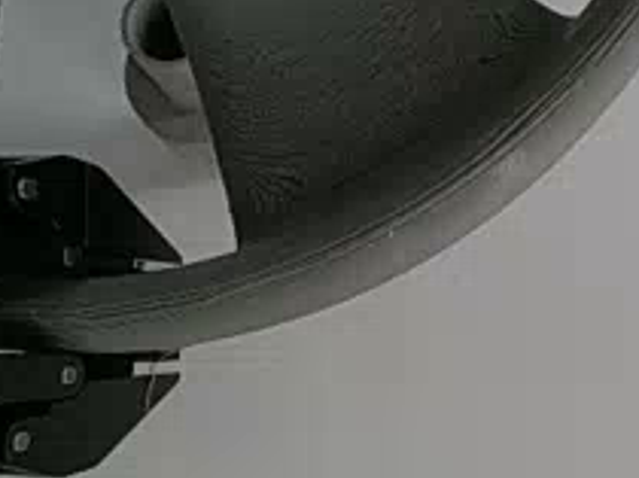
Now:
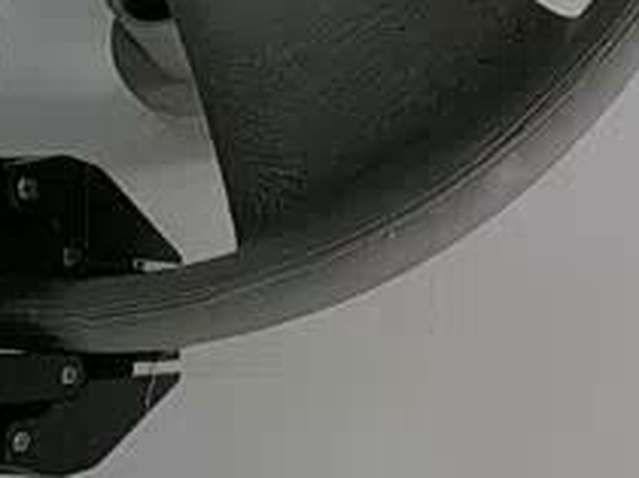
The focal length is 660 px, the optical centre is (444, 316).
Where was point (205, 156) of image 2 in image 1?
[210, 178]
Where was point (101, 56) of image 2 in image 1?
[114, 85]
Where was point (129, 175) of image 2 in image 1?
[137, 190]
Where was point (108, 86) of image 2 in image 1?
[118, 114]
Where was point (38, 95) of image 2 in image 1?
[52, 121]
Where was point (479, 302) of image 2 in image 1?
[466, 317]
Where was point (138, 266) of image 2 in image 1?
on the gripper
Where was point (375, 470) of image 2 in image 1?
[368, 475]
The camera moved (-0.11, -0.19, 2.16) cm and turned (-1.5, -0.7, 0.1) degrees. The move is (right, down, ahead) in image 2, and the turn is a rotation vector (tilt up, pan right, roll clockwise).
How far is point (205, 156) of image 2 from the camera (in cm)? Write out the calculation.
In image 1: (210, 178)
Lens distortion: small
Corrected for the turn = (210, 178) rotated by (1.5, 0.7, -0.1) degrees = (217, 161)
Shift in x = 217 - 205 = 12 px
Pixels from centre = 217 - 444 = -227 px
Depth = (focal length * move right - pixels from centre * move ahead) / shift = (660 * (-0.11) - (-227) * 2.16) / 12 = (-72.6 - (-490.32)) / 12 = 417.72 / 12 = 34.8 cm
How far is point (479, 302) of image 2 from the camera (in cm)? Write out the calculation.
In image 1: (466, 317)
Lens distortion: small
Corrected for the turn = (466, 317) rotated by (1.5, 0.7, -0.1) degrees = (474, 300)
Shift in x = 474 - 479 = -5 px, too small to triangulate
Depth: about 34.0 cm
